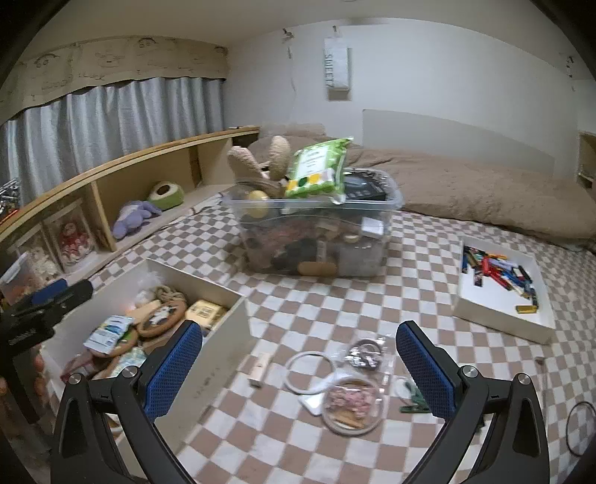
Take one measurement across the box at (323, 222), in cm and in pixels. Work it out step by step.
True size ≈ 33.8 cm
Edge pixels: (237, 221), (391, 223)
Size in the image = √((391 - 237)² + (223 - 221)²) = 154 px
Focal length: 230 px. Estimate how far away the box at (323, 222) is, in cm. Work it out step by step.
Distance from the camera = focal length · true size / size in the image = 230 · 33.8 / 154 = 50.5 cm
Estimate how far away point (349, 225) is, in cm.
45.5
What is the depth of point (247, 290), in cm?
50.2
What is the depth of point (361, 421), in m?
0.23
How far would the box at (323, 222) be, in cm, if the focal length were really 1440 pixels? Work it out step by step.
Distance from the camera = focal length · true size / size in the image = 1440 · 33.8 / 154 = 316.1 cm
